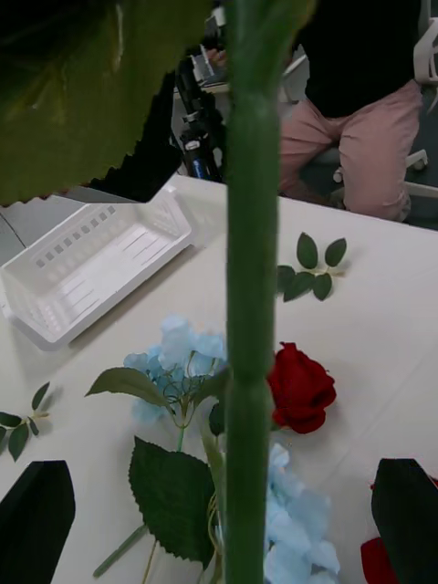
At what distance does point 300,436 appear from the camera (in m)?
0.373

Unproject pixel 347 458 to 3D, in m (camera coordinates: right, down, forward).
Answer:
(0.127, 0.158, 0.340)

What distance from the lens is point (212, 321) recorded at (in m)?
0.552

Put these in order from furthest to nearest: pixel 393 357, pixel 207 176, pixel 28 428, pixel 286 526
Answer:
pixel 207 176, pixel 28 428, pixel 393 357, pixel 286 526

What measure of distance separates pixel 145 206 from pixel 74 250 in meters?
0.194

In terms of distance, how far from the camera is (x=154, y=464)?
0.976ft

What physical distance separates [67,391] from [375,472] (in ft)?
1.507

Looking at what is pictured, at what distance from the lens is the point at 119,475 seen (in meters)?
0.431

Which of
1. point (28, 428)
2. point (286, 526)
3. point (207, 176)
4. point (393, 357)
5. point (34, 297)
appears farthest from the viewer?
point (207, 176)

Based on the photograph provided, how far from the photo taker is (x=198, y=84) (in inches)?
36.56

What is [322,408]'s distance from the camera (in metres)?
0.351

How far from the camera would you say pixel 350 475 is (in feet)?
1.078

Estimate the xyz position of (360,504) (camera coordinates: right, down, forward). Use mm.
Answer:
(128, 185, 311)

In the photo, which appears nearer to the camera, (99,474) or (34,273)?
(99,474)

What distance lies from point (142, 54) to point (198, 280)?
57.0 cm

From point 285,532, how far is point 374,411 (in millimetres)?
167

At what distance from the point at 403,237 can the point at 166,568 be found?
1.621 ft

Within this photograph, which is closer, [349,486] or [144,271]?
[349,486]

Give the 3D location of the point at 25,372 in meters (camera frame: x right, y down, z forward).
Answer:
(-0.353, 0.149, 0.664)

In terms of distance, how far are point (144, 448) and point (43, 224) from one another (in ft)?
7.308

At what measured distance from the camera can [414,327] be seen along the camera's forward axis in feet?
1.331

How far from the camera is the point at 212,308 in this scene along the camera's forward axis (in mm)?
572
